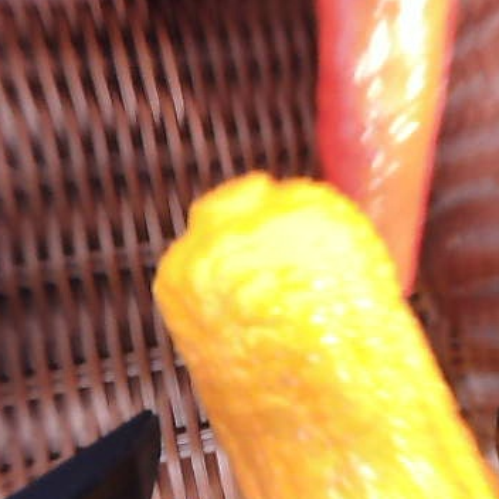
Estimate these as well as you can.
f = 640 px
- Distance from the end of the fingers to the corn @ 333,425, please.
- 1.1 centimeters
